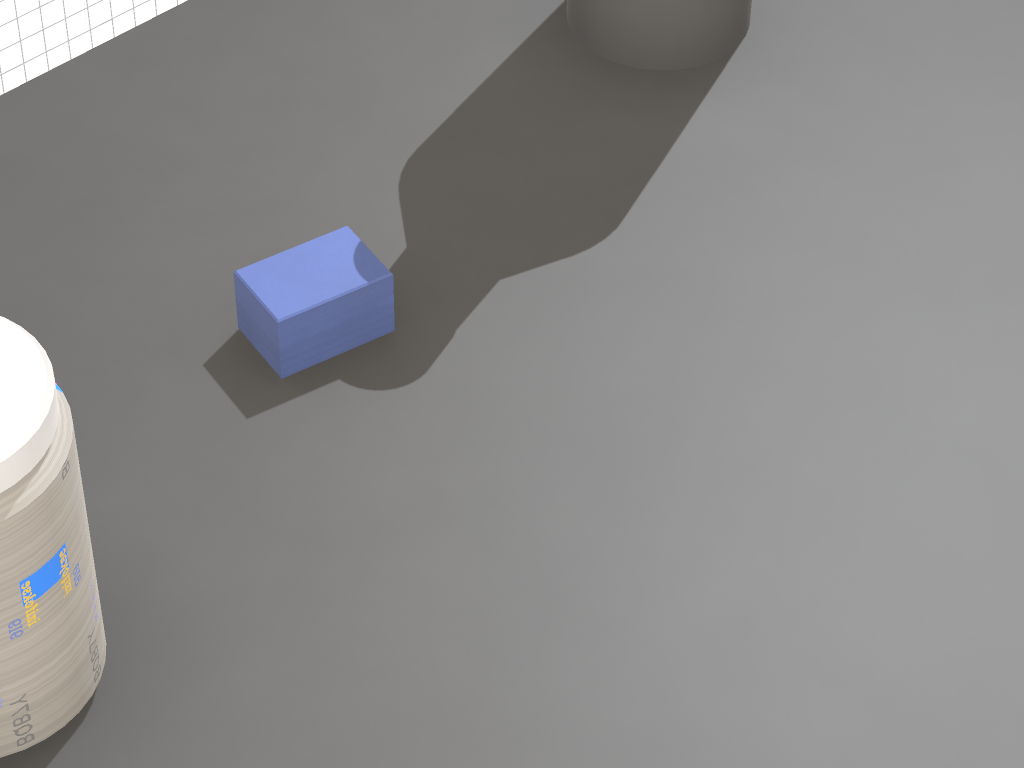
Which one is deeper in the image, the point at (49, 506) or the block at pixel (314, 301)?
A: the block at pixel (314, 301)
B: the point at (49, 506)

A

What distance is the point at (169, 651) from the camera at?
A: 1.454 m
B: 0.474 m
C: 0.830 m
D: 0.271 m

C

If I'm looking through this camera, how far away is the point at (100, 525)?
A: 0.530 m
B: 0.869 m
C: 0.323 m

B

checking depth order, the point at (363, 346) or the point at (97, 637) nearer the camera?
A: the point at (97, 637)
B: the point at (363, 346)

A

how far away is the point at (69, 717) from the camera in this shot
A: 0.467 m
B: 0.801 m

B

